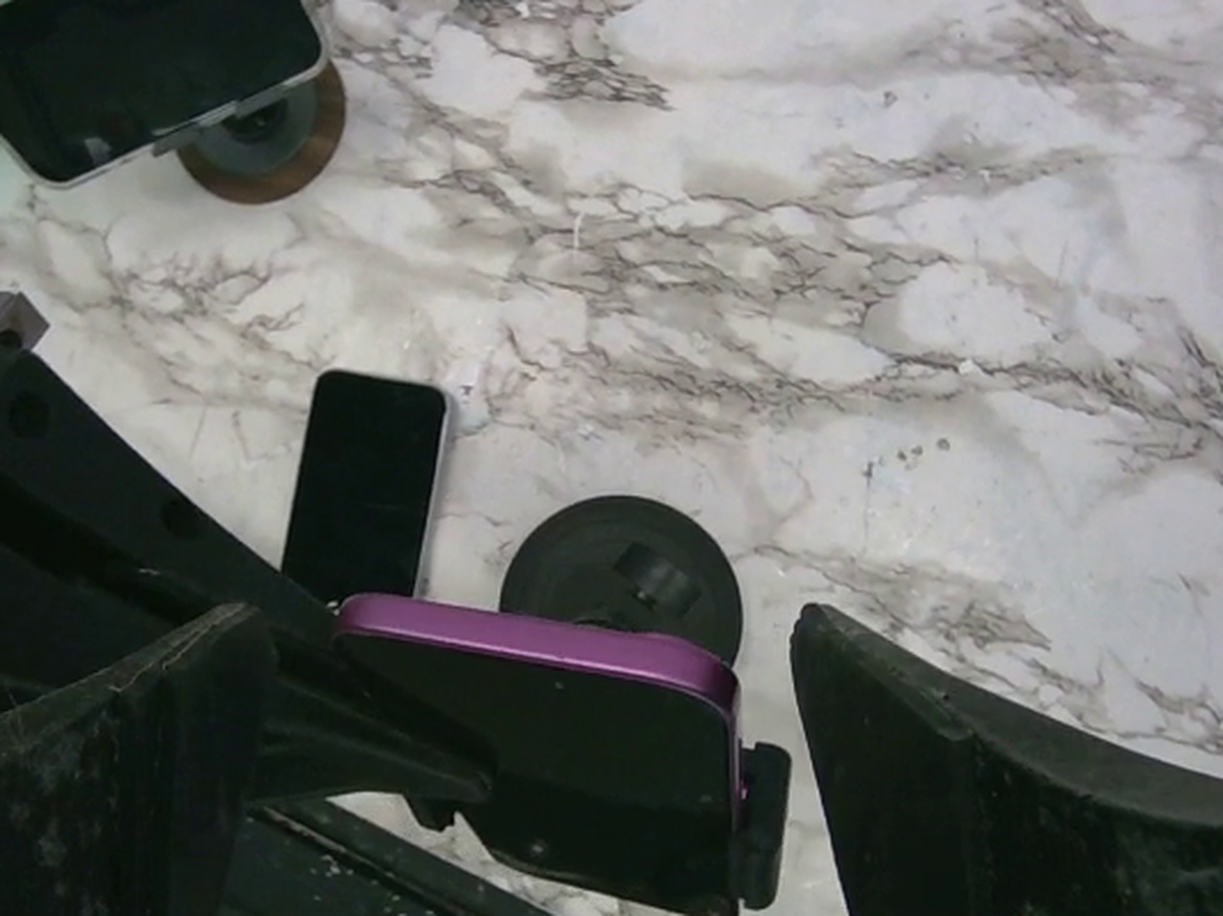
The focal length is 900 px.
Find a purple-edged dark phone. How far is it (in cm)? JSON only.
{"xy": [609, 728], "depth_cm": 15.4}
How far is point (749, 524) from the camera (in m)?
0.420
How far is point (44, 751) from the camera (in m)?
0.087
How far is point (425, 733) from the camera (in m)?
0.183
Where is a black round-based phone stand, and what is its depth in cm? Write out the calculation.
Pixel: (625, 563)
Edge pixels: (524, 543), (739, 592)
Size in pixels = √((739 - 524)² + (592 - 543)²) = 221 px
Physical size ≈ 10.2 cm
Depth = focal length × physical size / size in pixels = 900 × 10.2 / 221 = 41.5 cm
